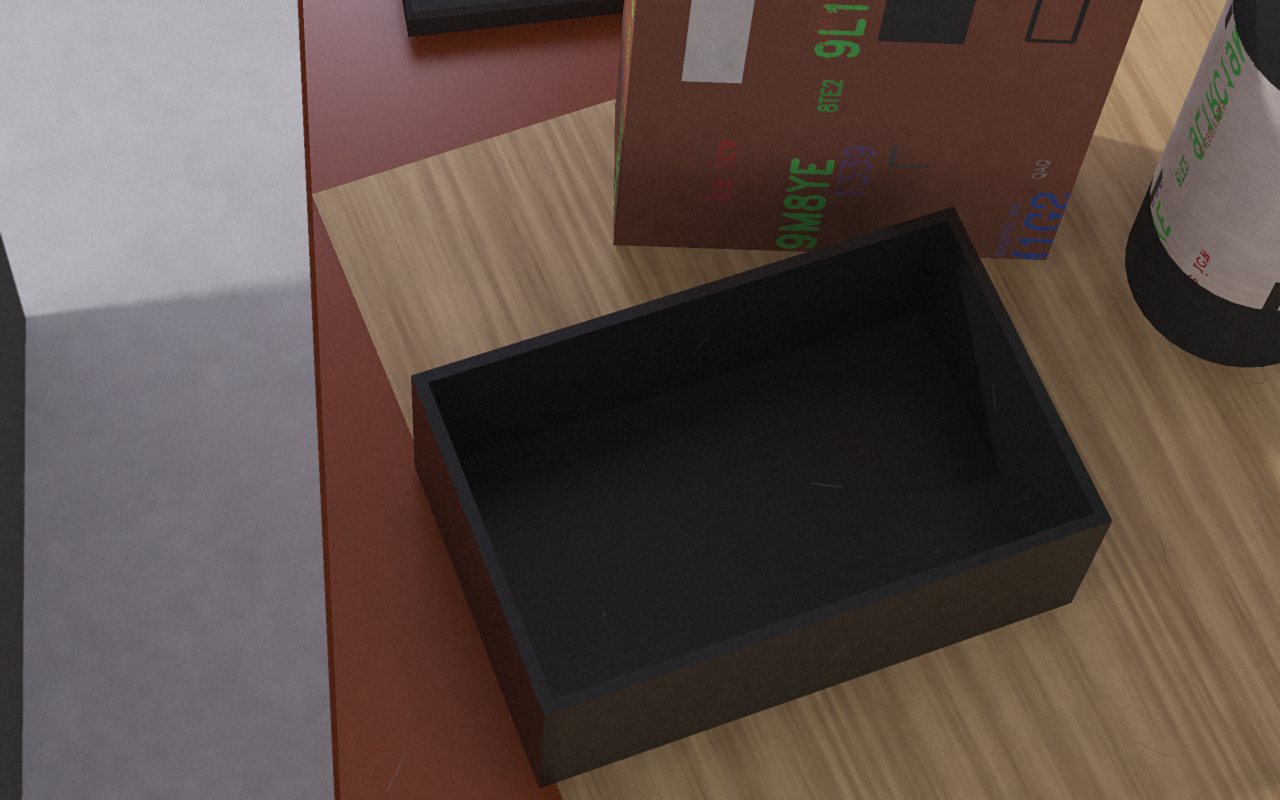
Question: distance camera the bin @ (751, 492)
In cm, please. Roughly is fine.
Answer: The distance from the camera to the bin @ (751, 492) comes out to 90 cm.

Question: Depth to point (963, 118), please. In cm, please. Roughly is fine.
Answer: Measured from the camera, point (963, 118) is 87 cm away.

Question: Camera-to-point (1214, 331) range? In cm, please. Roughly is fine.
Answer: In this image, the depth of point (1214, 331) is roughly 91 cm.

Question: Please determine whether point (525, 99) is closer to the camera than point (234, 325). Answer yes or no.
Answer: yes

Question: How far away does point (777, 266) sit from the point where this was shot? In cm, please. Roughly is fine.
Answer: The estimated depth of point (777, 266) from the camera is 87 cm.

